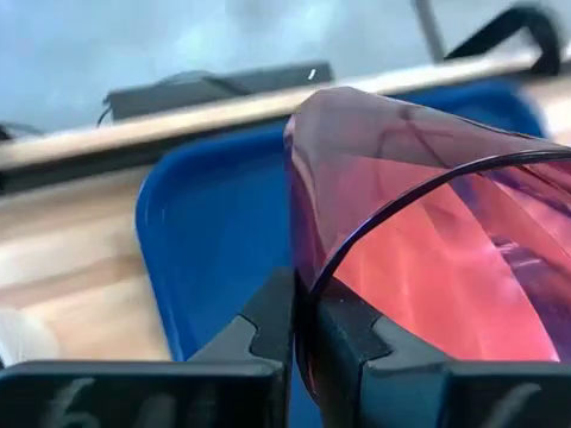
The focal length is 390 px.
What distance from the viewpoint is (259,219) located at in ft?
1.201

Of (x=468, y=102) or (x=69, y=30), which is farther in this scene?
(x=69, y=30)

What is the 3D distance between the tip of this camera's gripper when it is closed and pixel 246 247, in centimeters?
25.2

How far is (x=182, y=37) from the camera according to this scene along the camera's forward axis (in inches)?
42.06

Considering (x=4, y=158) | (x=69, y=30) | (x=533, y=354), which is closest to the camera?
(x=533, y=354)

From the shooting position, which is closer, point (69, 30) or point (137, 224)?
point (137, 224)

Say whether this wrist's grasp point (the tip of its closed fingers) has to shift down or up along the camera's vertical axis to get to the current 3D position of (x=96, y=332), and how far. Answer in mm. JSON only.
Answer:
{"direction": "down", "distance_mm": 78}

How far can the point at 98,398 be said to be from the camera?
3.5 cm

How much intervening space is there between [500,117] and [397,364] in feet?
1.595

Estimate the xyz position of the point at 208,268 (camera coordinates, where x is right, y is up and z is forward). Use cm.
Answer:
(-7.0, -4.9, 34.5)

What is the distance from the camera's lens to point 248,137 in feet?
1.156

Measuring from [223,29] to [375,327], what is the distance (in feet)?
3.897

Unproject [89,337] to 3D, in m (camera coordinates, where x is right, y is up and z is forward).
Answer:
(-0.162, -0.102, 0.308)

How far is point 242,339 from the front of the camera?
0.211ft

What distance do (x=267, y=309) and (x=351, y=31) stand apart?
129.7 centimetres

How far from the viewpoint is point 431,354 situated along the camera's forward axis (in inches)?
2.43

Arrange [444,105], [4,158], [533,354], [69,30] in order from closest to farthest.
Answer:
1. [533,354]
2. [4,158]
3. [444,105]
4. [69,30]

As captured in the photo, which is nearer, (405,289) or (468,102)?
(405,289)

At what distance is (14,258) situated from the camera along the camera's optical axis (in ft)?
0.987

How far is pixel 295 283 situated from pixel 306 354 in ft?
0.058

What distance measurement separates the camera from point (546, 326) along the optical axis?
4.87 inches

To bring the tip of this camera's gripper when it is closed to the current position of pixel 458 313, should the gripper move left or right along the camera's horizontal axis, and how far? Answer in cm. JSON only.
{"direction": "right", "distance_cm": 5.3}

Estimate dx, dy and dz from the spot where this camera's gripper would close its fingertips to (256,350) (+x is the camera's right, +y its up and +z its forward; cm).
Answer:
(-0.9, -0.2, -4.9)

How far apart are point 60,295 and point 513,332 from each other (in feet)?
1.042

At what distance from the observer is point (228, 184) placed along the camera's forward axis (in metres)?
0.363

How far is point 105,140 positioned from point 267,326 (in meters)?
0.310

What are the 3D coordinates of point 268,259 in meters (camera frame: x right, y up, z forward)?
(-0.017, -0.043, 0.362)
